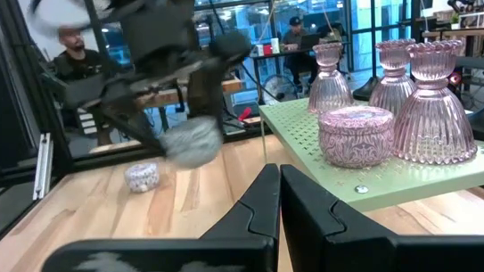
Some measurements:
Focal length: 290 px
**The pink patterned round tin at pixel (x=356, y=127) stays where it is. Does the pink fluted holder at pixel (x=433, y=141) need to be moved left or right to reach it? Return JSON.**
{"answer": "left"}

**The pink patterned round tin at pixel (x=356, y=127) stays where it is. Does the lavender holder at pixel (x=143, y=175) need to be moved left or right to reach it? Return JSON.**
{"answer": "right"}

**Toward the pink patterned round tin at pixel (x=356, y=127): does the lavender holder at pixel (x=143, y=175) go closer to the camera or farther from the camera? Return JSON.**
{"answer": "closer"}

